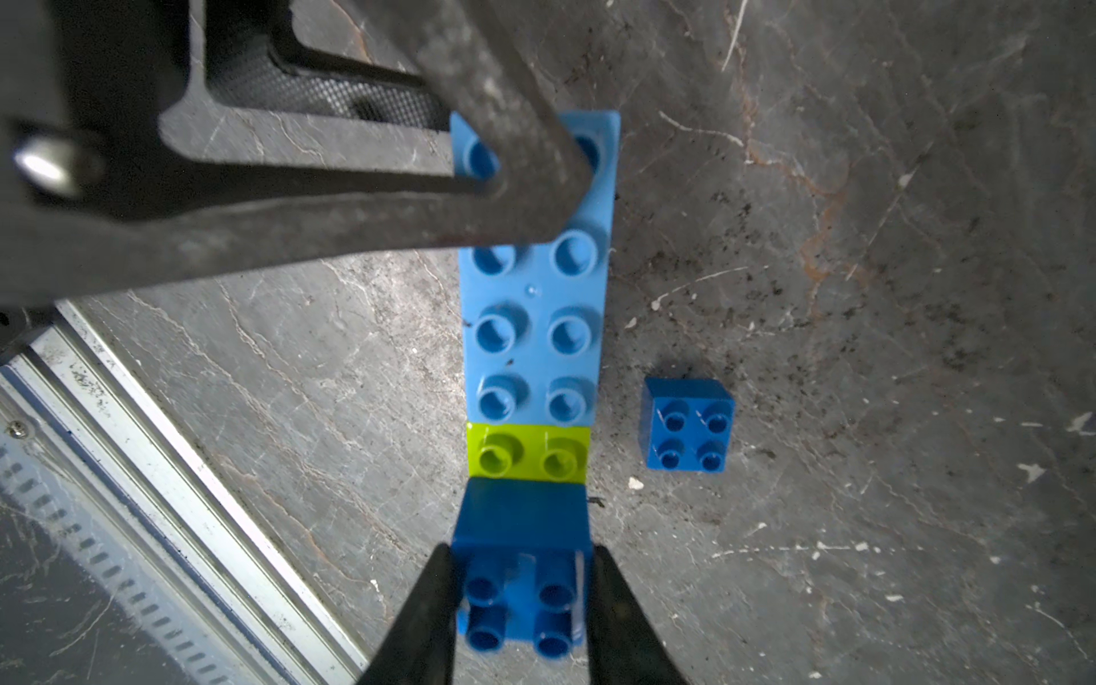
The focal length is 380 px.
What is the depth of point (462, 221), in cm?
6.6
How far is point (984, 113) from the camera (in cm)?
13.1
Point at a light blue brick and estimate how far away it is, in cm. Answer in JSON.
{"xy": [533, 332], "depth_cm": 8.8}
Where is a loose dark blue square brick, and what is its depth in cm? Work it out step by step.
Location: (688, 427)
Edges: (643, 423), (732, 427)
Apparent span = √((732 - 643)² + (427 - 423)²) = 89 px
Physical span ≈ 3.4 cm
Depth = focal length × physical span / apparent span = 380 × 3.4 / 89 = 14.5 cm
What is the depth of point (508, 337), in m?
0.089
